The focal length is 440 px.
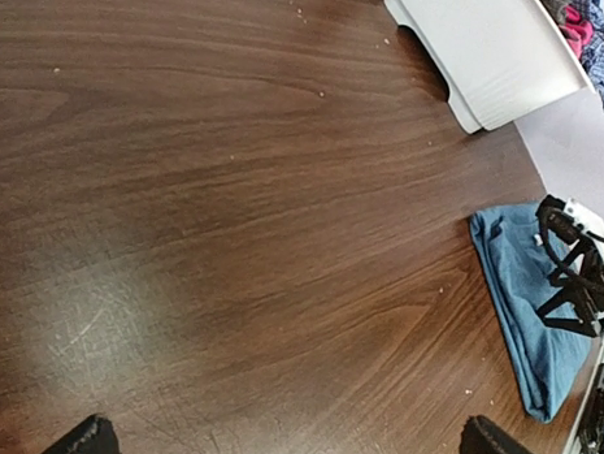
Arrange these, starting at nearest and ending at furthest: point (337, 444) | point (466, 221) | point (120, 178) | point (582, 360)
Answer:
1. point (120, 178)
2. point (337, 444)
3. point (466, 221)
4. point (582, 360)

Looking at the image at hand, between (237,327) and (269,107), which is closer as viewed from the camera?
(237,327)

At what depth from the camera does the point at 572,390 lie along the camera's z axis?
49.1 cm

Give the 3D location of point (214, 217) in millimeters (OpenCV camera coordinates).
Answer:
(-49, -5, 243)

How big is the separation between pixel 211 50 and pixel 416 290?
239 mm

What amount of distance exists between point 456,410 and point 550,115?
614mm

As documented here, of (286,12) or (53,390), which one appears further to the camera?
(286,12)

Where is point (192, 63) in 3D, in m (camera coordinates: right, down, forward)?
(-0.073, -0.110, 0.273)

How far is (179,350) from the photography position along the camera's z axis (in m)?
0.20

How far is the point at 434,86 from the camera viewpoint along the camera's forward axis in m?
0.51

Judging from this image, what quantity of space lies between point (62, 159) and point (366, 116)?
265 mm

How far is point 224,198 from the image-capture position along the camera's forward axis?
0.826ft

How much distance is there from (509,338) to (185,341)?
0.34 metres

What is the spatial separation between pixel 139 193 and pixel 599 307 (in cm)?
43.5

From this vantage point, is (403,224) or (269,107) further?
(403,224)

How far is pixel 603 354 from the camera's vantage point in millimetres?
637

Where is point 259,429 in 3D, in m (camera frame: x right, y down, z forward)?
(-0.022, 0.106, 0.212)

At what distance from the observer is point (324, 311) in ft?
0.88

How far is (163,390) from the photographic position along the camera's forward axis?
18.9 centimetres

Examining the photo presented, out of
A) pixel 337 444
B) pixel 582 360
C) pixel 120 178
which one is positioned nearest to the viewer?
pixel 120 178

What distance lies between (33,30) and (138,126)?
9.0cm

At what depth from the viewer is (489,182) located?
51.0 centimetres

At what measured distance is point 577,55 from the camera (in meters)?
0.39
